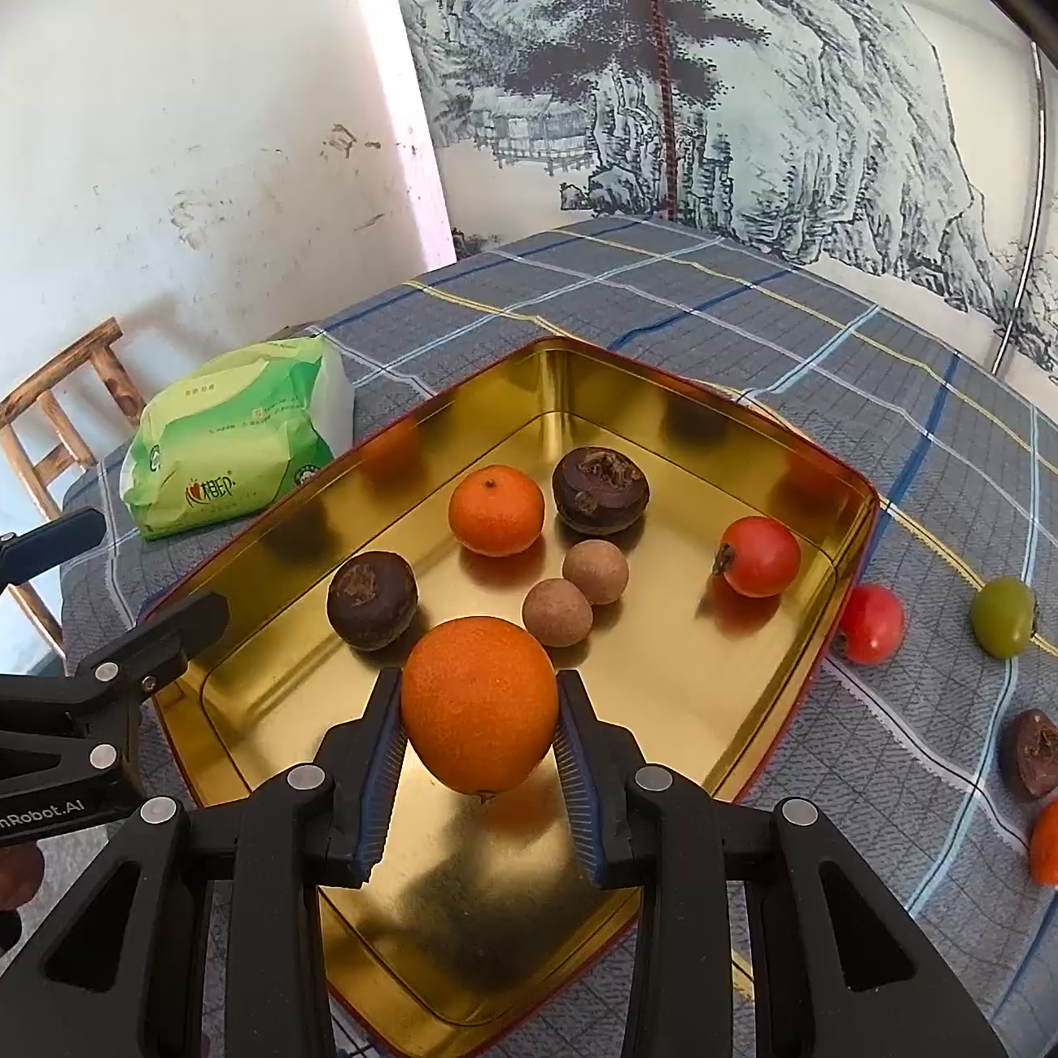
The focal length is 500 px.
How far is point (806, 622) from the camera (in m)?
0.17
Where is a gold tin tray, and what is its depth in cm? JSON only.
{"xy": [476, 916], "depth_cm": 12.7}
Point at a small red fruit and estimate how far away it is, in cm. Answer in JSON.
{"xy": [757, 560], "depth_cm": 16.4}
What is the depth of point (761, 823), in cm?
6.6
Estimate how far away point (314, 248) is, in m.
0.81
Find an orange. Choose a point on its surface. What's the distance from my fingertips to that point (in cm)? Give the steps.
Where the fingertips would meet: at (480, 689), depth ~ 12.9 cm
Orange: at (481, 706), depth ~ 9.7 cm
Forward = object depth - fingertip depth = 9.7 - 12.9 = -3.2 cm
Right of the fingertips ~ 0.0 cm
Down from the fingertips ~ -0.5 cm
Straight-line distance = sqrt(forward**2 + right**2 + down**2) = sqrt((-3.2)**2 + 0.0**2 + (-0.5)**2) = 3.2 cm
